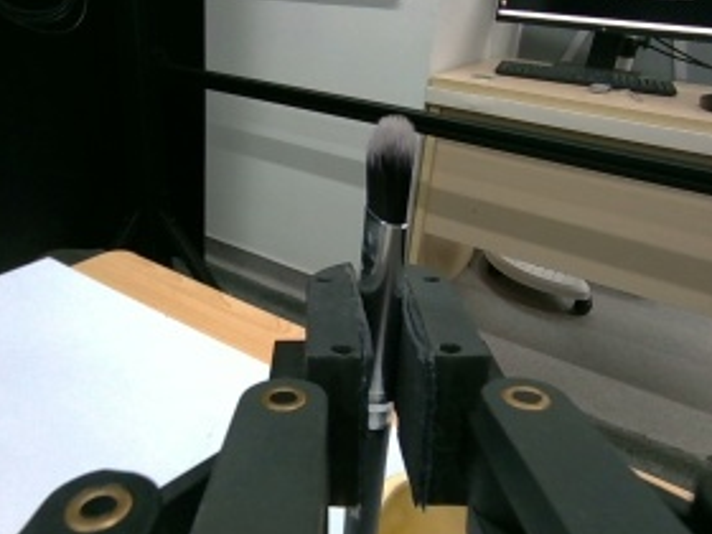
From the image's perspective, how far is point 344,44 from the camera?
1.465 m

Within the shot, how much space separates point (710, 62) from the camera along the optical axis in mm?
1651

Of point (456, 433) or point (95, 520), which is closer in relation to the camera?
point (95, 520)

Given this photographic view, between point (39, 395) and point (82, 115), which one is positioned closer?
point (39, 395)

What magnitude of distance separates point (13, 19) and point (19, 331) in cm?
112.9

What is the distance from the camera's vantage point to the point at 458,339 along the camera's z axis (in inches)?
3.25

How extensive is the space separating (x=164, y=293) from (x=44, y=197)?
1.059 meters

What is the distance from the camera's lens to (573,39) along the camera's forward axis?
186.8cm

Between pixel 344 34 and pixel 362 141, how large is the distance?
0.926 feet

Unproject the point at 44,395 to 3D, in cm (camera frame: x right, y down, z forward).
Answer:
(-25.6, 10.6, 43.8)

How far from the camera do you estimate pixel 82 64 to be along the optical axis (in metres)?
1.449

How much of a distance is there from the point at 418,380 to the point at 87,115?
1.660 meters

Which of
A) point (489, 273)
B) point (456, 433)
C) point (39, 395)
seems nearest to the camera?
point (456, 433)

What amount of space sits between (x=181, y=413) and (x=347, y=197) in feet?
4.146

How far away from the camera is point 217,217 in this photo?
6.510 feet

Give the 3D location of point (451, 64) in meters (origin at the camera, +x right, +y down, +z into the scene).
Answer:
(0.250, -0.535, 1.488)

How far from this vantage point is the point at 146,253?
5.578 ft

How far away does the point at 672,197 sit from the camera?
1223mm

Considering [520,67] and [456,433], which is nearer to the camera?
[456,433]

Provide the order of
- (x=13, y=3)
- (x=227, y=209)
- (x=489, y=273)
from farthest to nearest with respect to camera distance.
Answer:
1. (x=489, y=273)
2. (x=227, y=209)
3. (x=13, y=3)

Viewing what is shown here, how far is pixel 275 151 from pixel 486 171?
67.6 cm

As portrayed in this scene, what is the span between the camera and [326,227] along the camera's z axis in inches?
68.27

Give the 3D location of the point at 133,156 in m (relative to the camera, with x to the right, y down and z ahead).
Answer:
(-0.646, -0.320, 1.573)
